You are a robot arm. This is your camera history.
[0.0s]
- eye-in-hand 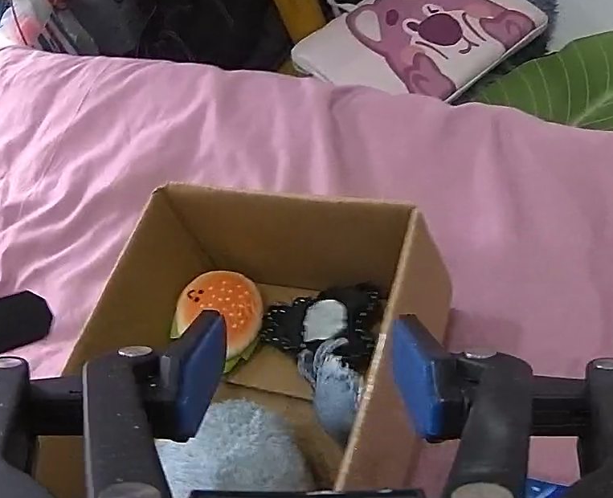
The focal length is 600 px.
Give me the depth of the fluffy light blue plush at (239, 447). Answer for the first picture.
24.0 cm
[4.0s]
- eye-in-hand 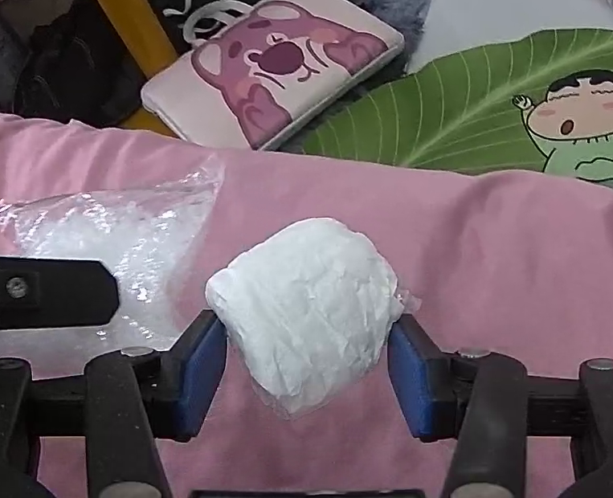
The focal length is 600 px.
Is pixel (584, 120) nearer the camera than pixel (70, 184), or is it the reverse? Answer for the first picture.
pixel (70, 184)
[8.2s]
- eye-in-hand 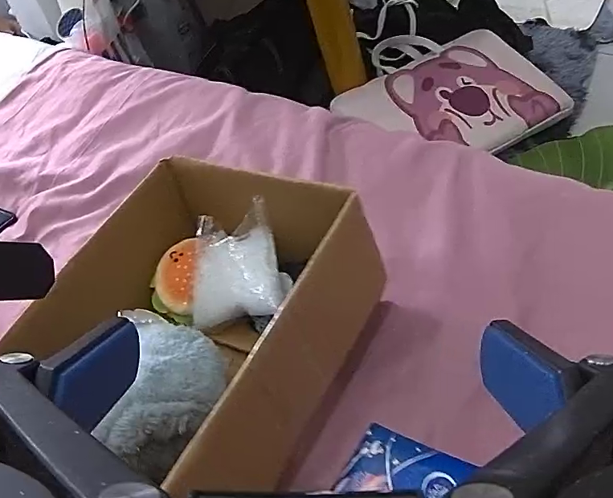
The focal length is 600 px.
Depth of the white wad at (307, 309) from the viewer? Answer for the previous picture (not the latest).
12.6 cm
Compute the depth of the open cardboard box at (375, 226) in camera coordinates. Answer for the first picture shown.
27.8 cm
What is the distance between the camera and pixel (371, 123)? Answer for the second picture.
88.9 cm
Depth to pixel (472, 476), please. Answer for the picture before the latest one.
6.3 cm
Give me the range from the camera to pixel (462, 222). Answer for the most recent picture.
38.9 cm
